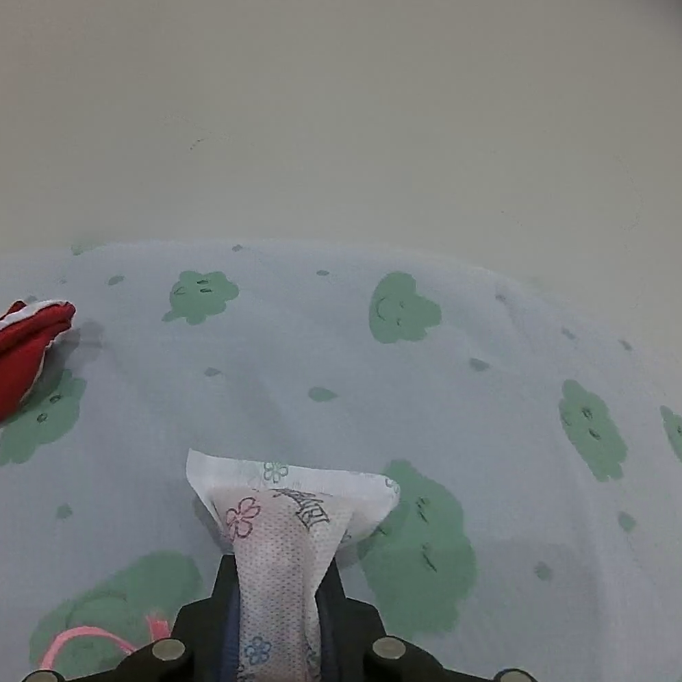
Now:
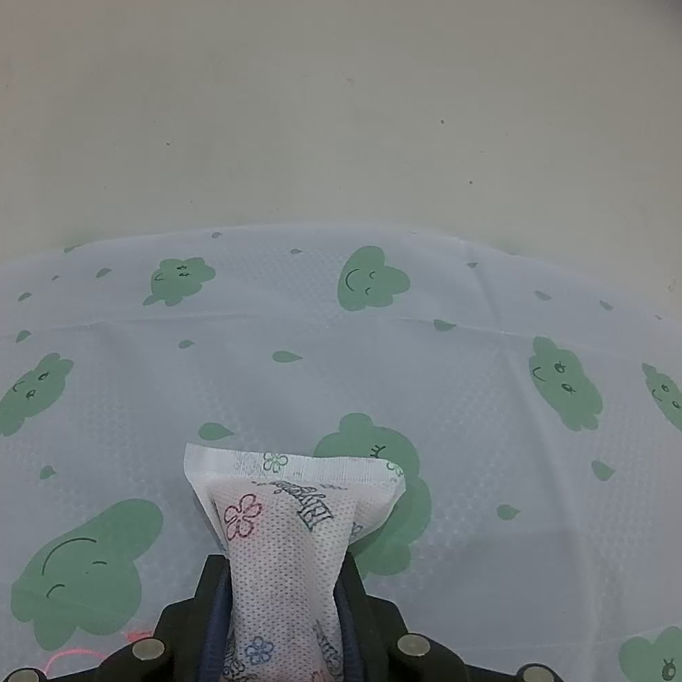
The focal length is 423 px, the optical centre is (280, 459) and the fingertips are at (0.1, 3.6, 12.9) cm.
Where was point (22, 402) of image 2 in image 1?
[32, 426]
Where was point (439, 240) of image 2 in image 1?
[466, 269]
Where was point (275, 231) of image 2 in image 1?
[299, 248]
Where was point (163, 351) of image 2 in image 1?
[186, 377]
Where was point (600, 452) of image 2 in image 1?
[623, 502]
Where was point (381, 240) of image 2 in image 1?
[411, 266]
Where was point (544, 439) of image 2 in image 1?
[572, 488]
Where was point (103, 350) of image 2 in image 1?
[120, 372]
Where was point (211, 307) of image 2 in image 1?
[236, 329]
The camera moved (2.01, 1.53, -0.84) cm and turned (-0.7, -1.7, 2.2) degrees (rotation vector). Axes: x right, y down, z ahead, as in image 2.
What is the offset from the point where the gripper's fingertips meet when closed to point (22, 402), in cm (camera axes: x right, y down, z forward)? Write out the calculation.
Same point in image 1: (32, 426)
Lens distortion: too large to triangulate
Depth ≈ 19.2 cm
Right of the camera ≈ -13.6 cm
Down from the camera ≈ -3.0 cm
Offset = (right, down, depth) - fingertips = (-13.6, -3.0, 19.2) - (0.1, 3.6, 12.9) = (-13.7, -6.6, 6.3) cm
Between the fingers? no
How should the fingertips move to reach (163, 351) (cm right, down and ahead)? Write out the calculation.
Same point in image 1: (186, 377)
Lens distortion: too large to triangulate
Depth ≈ 20.8 cm
Right of the camera ≈ -6.1 cm
Down from the camera ≈ -5.6 cm
Offset = (right, down, depth) - fingertips = (-6.1, -5.6, 20.8) - (0.1, 3.6, 12.9) = (-6.2, -9.2, 7.9) cm
Between the fingers? no
